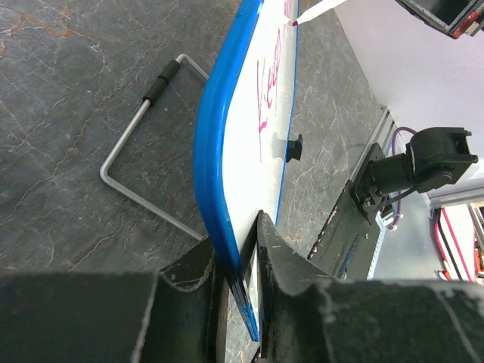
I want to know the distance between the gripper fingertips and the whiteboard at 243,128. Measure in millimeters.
79
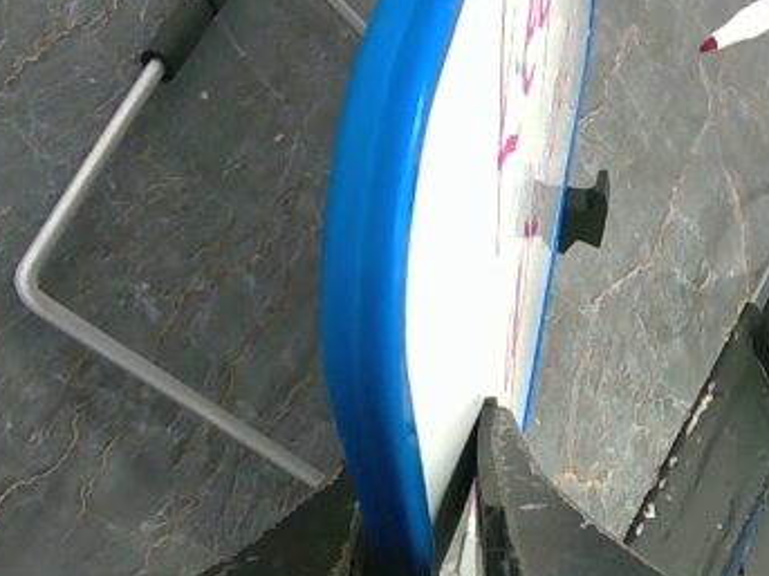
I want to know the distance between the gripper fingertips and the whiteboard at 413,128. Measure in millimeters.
91
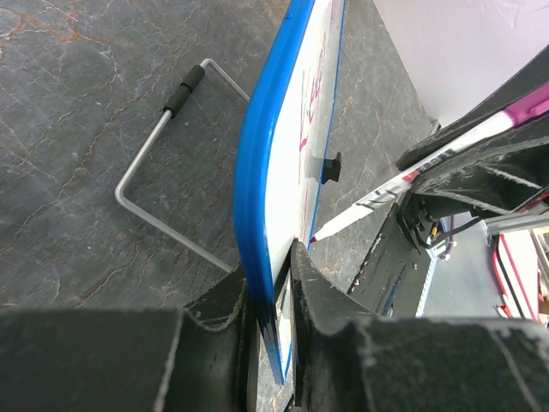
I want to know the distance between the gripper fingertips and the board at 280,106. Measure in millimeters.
92
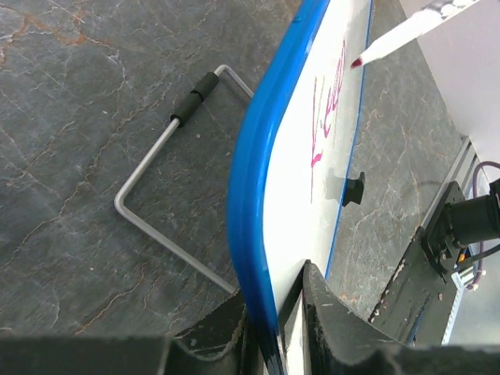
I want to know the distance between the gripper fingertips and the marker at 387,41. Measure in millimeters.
115
